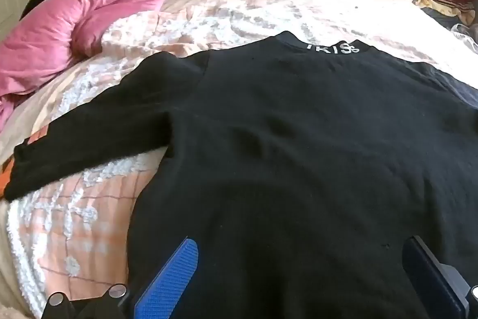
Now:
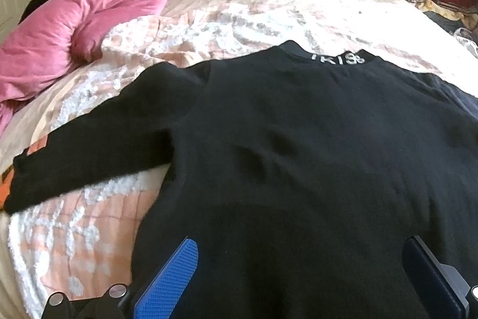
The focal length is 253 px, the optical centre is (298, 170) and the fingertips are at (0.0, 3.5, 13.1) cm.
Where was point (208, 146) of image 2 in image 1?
[206, 128]
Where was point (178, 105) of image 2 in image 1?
[177, 92]
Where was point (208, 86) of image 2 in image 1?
[207, 73]
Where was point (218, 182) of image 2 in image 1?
[215, 160]
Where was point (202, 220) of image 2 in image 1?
[198, 197]
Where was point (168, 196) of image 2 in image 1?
[166, 175]
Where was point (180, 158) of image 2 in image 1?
[179, 139]
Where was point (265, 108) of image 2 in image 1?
[262, 94]
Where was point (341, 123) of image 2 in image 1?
[336, 108]
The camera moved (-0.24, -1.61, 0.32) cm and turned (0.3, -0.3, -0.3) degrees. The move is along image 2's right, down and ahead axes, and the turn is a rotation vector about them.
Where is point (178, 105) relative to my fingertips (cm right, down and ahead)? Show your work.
In image 1: (177, 92)
Lens distortion: too large to triangulate
Estimated depth ≈ 25.2 cm
Right of the camera ≈ -13.3 cm
Down from the camera ≈ -7.3 cm
Offset = (right, down, depth) - fingertips = (-13.3, -7.3, 25.2) - (0.0, 3.5, 13.1) = (-13.3, -10.8, 12.1) cm
Would the fingertips close on that exact spot? no
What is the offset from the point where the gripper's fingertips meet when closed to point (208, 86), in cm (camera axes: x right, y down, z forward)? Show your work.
In image 1: (207, 73)
Lens distortion: too large to triangulate
Estimated depth ≈ 28.0 cm
Right of the camera ≈ -10.8 cm
Down from the camera ≈ -10.3 cm
Offset = (right, down, depth) - fingertips = (-10.8, -10.3, 28.0) - (0.0, 3.5, 13.1) = (-10.8, -13.8, 14.9) cm
Would the fingertips close on that exact spot? no
